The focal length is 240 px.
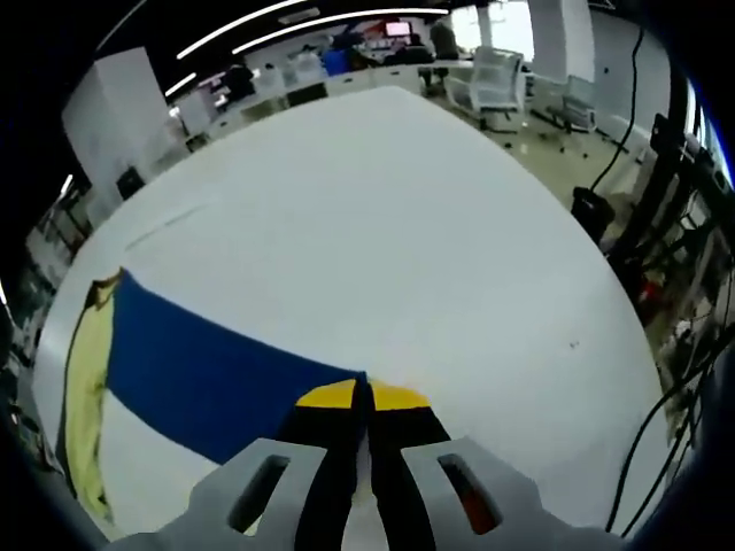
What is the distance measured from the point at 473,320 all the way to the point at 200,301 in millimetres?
223

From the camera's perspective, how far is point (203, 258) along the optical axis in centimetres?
22.9

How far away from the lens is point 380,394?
9.5 centimetres

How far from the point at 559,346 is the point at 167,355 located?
295mm

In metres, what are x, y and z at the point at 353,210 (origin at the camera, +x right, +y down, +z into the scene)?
(-0.010, -0.061, 0.221)

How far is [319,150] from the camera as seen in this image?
0.340m

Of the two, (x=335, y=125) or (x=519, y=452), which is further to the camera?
(x=335, y=125)

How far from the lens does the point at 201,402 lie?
0.125 m

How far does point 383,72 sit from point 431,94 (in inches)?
83.93

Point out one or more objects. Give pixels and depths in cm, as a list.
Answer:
- blue sleeve (207, 373): 14.0 cm

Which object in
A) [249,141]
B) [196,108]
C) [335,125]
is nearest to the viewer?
[335,125]

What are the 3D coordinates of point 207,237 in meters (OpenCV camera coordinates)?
(-0.194, -0.048, 0.256)

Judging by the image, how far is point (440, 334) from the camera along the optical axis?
0.437 ft

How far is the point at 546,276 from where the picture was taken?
0.138 meters

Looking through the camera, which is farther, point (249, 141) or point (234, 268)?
point (249, 141)

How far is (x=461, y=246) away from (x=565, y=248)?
95 millimetres

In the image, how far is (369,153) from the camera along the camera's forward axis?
11.69 inches

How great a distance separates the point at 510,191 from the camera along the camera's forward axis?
0.201 meters
